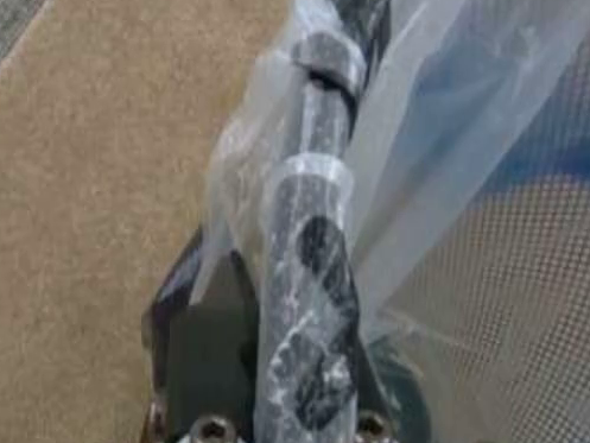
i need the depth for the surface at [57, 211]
It's about 446mm away.
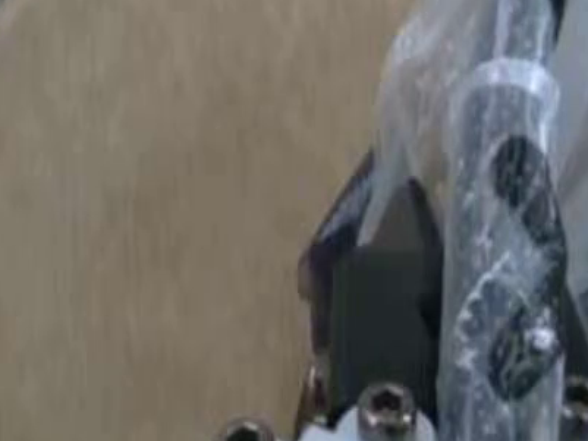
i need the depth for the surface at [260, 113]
It's about 513mm away.
